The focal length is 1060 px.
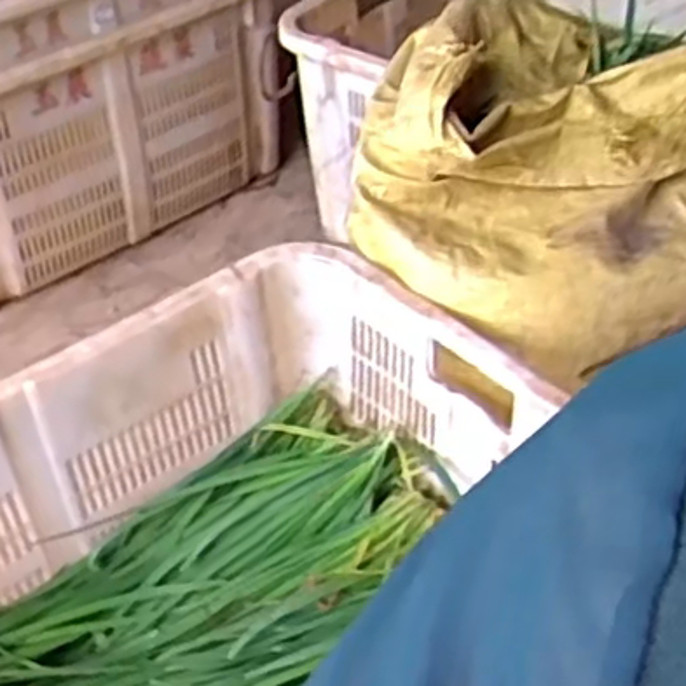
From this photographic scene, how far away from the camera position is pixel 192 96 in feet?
5.177

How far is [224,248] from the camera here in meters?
1.638

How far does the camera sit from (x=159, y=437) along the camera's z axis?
3.365 ft

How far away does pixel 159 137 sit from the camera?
157.0cm

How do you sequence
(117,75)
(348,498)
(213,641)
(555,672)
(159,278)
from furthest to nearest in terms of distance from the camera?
(159,278)
(117,75)
(348,498)
(213,641)
(555,672)

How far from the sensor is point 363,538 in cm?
97.9

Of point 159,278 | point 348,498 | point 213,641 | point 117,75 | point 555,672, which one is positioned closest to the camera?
point 555,672

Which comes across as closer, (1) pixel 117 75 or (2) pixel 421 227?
(2) pixel 421 227

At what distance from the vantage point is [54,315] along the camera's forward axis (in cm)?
152.8

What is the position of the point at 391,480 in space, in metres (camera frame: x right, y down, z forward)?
(0.047, 0.134, 1.025)

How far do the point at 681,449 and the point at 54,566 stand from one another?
858 mm

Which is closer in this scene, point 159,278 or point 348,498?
point 348,498

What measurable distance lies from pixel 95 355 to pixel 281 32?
68.3cm

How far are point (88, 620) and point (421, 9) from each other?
3.794 feet

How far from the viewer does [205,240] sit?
1.660 m

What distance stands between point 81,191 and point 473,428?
814 mm

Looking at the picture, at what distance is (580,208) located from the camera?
1.027 m

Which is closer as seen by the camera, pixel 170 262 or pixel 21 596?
pixel 21 596

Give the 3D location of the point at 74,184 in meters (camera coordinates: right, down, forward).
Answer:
(-0.384, -0.227, 1.504)

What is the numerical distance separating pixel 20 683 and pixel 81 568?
0.162 m

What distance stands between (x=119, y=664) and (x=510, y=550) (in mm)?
716

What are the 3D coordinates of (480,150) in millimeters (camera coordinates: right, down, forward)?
(123, -172, 957)

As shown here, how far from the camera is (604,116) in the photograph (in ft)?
3.407
